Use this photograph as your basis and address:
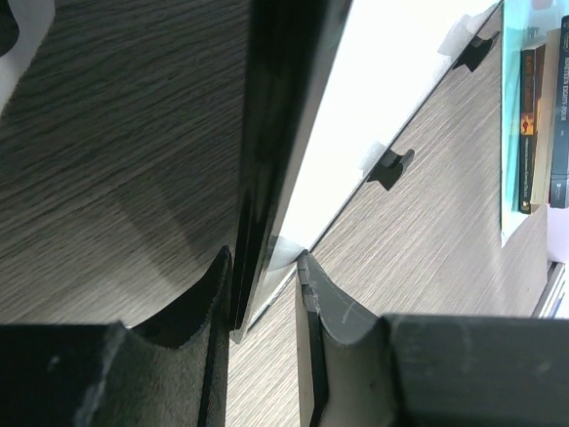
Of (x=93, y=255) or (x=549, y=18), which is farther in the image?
(x=549, y=18)

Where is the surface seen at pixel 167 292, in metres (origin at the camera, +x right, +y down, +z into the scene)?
(-0.051, 0.034, 0.165)

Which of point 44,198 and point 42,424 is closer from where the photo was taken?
point 42,424

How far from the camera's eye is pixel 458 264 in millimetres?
379

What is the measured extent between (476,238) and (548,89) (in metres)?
0.190

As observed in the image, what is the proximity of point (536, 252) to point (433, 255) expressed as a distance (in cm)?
34.4

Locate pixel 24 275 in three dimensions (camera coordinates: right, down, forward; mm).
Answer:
(-88, 21, 127)

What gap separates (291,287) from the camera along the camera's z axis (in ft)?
0.717

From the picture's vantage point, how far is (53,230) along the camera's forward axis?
13.1 cm

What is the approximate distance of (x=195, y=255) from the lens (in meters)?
0.172

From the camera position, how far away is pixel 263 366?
213 millimetres

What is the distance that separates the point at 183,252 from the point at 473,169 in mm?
312

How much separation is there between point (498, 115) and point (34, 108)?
1.367ft

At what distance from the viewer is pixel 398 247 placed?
29.5 centimetres

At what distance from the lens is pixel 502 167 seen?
42.2 cm

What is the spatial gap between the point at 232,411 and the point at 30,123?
16.6 centimetres

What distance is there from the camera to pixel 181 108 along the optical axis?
157 mm

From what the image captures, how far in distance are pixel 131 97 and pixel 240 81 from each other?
5.2 centimetres

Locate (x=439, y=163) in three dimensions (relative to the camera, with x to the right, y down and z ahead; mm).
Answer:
(130, -42, 323)

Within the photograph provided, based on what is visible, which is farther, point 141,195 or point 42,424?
point 141,195

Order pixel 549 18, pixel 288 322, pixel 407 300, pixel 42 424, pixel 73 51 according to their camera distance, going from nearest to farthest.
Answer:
pixel 42 424, pixel 73 51, pixel 288 322, pixel 407 300, pixel 549 18

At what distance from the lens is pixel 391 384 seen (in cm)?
4.1

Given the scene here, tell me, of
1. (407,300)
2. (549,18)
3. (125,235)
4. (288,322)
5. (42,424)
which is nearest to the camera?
(42,424)
